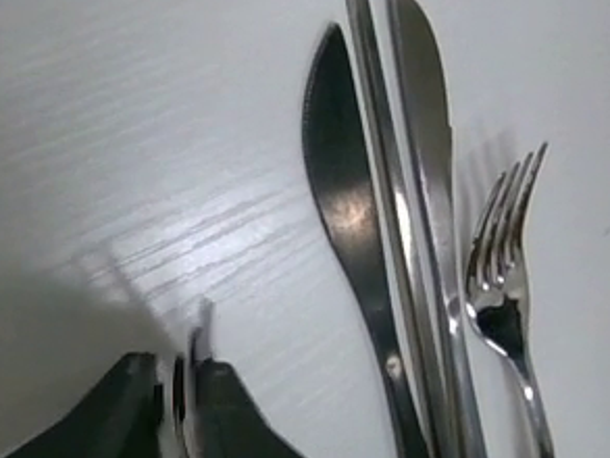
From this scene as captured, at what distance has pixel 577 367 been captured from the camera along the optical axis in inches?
10.11

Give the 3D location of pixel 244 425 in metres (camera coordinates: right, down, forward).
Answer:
(-0.008, 0.026, 0.106)

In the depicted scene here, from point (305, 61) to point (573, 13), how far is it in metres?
0.087

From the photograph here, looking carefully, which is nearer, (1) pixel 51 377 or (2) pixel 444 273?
(1) pixel 51 377

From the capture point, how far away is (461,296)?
212mm

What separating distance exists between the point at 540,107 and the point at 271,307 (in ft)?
0.301

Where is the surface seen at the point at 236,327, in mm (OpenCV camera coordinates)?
(-14, 20, 166)

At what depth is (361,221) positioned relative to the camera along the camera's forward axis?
18.1cm

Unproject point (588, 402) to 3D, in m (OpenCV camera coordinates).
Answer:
(0.088, 0.055, 0.266)

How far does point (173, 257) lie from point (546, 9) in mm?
115

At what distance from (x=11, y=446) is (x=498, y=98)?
0.447 feet

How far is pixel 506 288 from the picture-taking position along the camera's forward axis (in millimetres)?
222

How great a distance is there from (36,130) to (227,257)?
0.154 feet

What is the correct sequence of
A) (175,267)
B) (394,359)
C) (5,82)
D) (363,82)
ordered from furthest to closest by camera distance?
1. (394,359)
2. (363,82)
3. (175,267)
4. (5,82)

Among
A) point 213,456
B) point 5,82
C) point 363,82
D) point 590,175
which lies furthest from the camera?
point 590,175

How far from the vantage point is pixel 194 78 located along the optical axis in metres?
0.148

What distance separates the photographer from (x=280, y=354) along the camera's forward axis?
0.574 feet

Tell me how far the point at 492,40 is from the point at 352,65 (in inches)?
1.74

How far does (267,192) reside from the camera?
0.164 metres

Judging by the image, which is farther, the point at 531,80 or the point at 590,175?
the point at 590,175

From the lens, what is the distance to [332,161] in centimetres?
17.2

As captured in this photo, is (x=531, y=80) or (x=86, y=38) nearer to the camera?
(x=86, y=38)

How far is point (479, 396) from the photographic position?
0.742 ft
